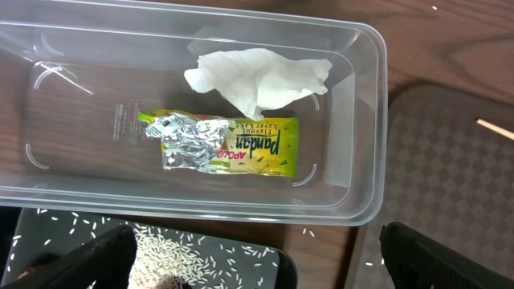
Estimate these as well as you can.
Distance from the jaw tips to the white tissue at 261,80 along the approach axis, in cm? Around 13.7 cm.
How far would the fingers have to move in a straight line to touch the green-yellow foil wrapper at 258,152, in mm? Around 148 mm.
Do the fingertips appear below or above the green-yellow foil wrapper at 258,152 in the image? Below.
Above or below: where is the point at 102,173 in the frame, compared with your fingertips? Above.
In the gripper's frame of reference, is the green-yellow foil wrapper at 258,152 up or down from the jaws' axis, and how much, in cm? 4.0 cm down.
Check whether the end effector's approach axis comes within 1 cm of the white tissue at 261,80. No.
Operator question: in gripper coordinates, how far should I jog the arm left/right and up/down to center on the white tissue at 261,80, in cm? 0.2 cm right; 2.7 cm up.
